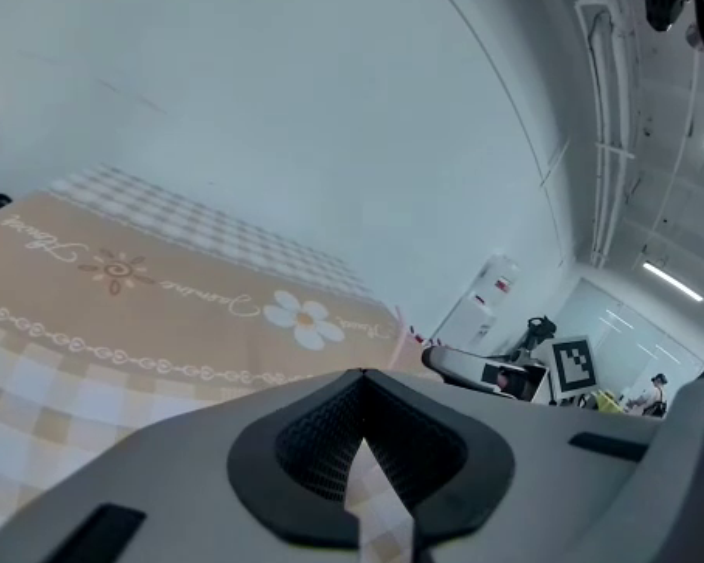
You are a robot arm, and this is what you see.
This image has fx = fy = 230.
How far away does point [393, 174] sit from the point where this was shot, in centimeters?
98.0 cm
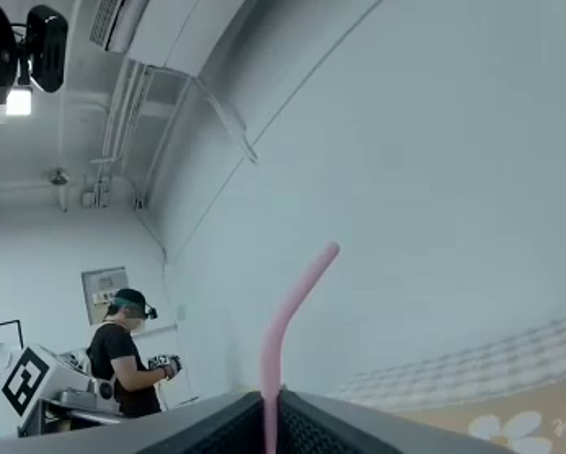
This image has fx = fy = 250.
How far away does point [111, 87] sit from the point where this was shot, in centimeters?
174.3 cm
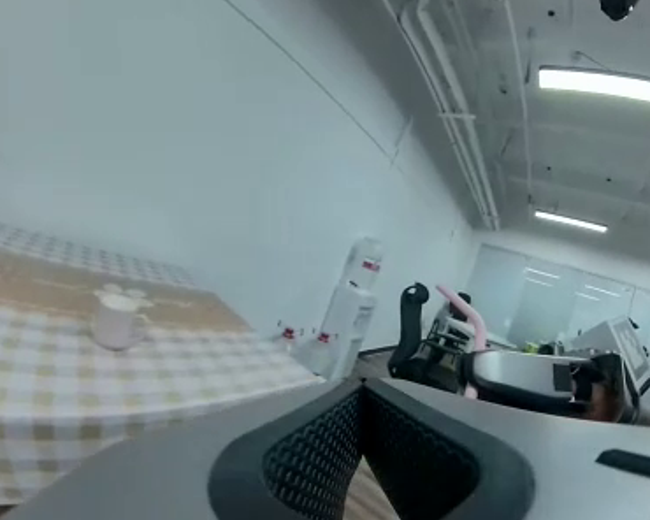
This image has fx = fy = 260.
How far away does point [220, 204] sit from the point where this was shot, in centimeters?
124.0 cm
